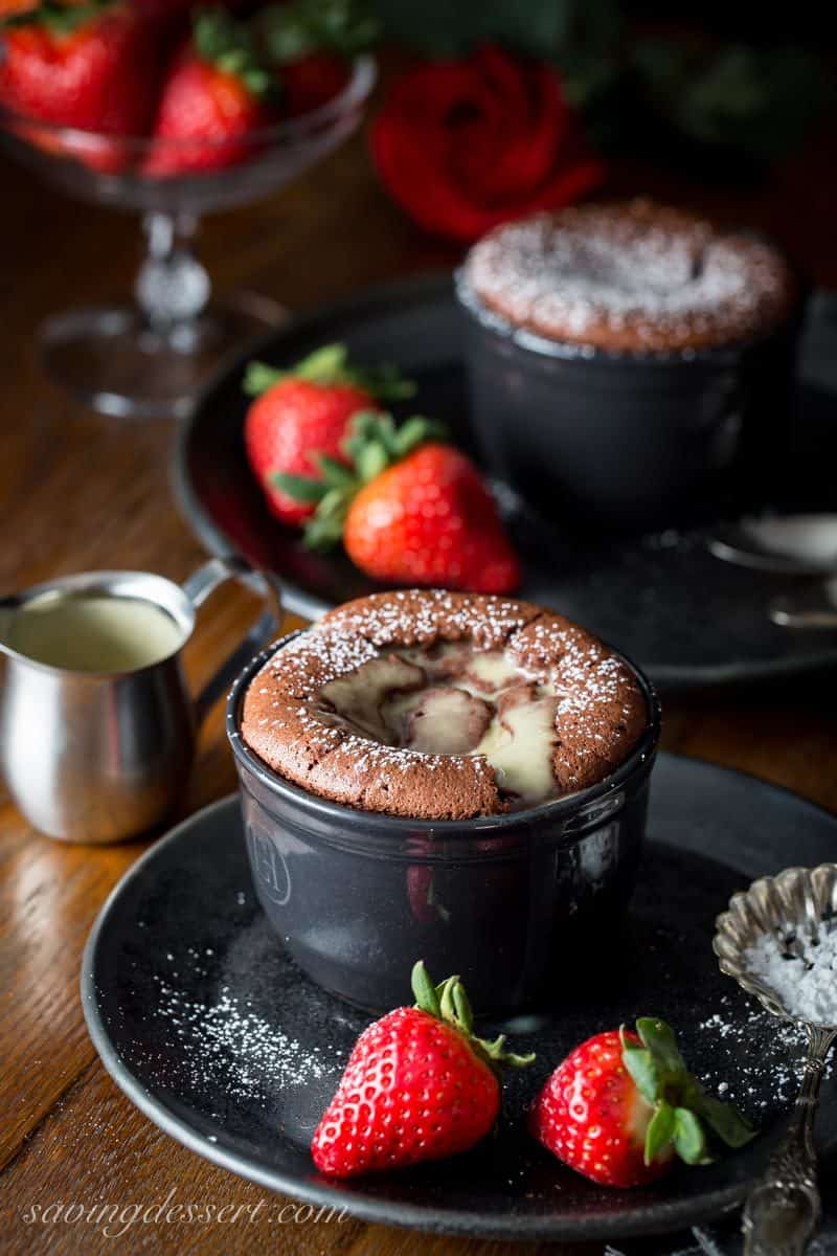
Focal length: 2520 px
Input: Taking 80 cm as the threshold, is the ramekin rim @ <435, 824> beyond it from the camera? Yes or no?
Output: no
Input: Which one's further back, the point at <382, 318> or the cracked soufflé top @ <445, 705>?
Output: the point at <382, 318>
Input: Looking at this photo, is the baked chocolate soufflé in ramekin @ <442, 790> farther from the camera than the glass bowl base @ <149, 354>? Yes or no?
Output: no
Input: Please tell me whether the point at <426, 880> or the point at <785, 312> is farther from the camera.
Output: the point at <785, 312>
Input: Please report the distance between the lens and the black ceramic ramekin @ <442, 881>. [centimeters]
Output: 49.4 cm
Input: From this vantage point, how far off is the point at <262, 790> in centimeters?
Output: 50.8 cm
